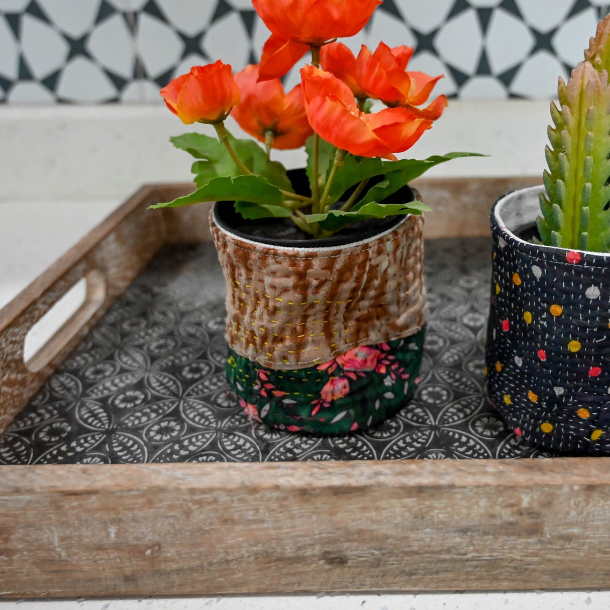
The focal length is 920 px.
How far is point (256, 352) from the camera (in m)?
0.408
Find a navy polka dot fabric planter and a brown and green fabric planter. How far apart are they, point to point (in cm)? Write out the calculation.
Navy polka dot fabric planter: at (588, 335), depth ≈ 37.9 cm
Brown and green fabric planter: at (322, 320), depth ≈ 40.0 cm
Difference across the image ≈ 11.3 cm
Depth difference = 40.0 − 37.9 = 2.1 cm
Straight-line distance = √(difference across the image² + depth difference²) = √(11.3² + 2.1²) = 11.5 cm
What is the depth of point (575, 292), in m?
0.372
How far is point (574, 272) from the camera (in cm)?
36.9
